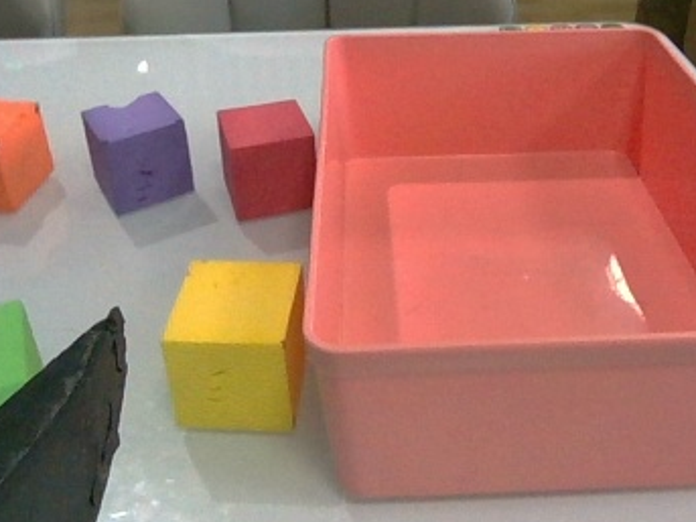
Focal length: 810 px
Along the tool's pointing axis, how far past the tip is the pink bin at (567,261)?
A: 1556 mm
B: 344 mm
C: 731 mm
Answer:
B
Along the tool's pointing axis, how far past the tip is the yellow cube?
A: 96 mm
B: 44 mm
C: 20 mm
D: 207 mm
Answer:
D
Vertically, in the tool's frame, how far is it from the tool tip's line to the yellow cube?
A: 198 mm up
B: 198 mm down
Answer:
B
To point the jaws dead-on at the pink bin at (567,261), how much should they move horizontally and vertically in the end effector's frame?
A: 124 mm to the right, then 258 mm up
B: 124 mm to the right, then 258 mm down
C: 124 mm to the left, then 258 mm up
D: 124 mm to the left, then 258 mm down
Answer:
B
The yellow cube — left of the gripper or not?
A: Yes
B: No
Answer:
A
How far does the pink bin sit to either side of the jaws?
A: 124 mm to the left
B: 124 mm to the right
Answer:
B
